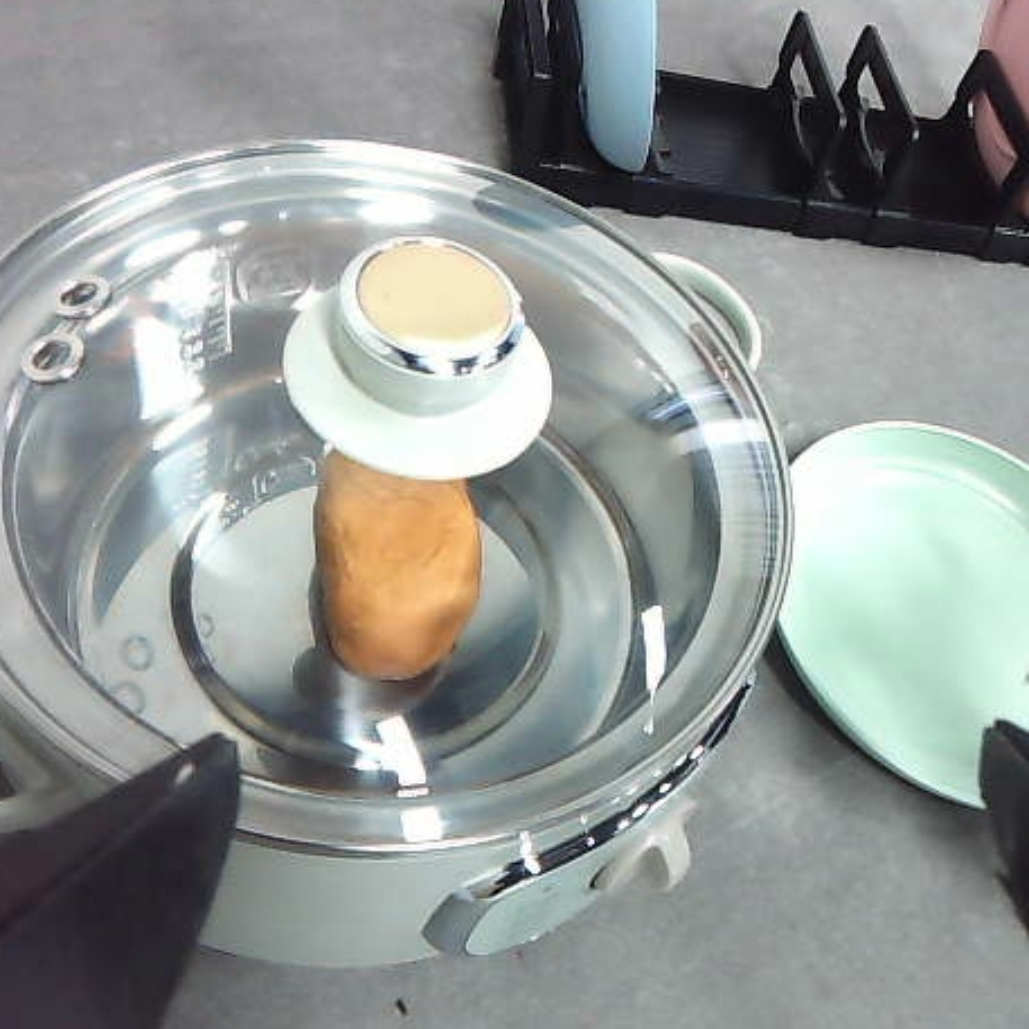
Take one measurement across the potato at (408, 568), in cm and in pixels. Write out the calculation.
Actual size ~ 5.3 cm
Opposite edges: (315, 564), (479, 572)
Size in pixels = sqrt((479 - 315)**2 + (572 - 564)**2) = 164 px
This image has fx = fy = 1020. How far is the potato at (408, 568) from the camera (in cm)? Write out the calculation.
Depth = focal length * actual size / size in pixels = 1020 * 5.3 / 164 = 33.0 cm
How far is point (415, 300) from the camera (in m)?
0.26
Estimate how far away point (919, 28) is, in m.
0.83
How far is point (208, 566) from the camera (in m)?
0.37
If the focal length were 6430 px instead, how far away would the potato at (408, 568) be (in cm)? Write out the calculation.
Depth = focal length * actual size / size in pixels = 6430 * 5.3 / 164 = 207.8 cm
